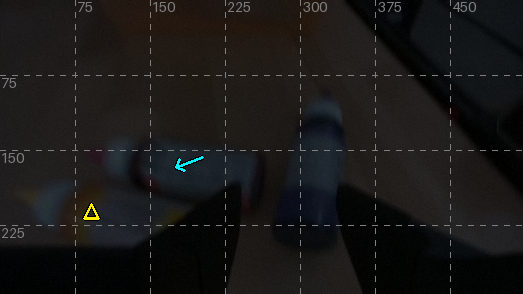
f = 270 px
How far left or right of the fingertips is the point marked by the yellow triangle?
Around 10.1 cm to the left.
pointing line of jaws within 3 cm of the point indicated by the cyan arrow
no
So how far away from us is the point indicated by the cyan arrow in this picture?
The camera is 15.5 cm from the point indicated by the cyan arrow.
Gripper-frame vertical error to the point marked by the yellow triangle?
Nudge it 2.2 cm down.
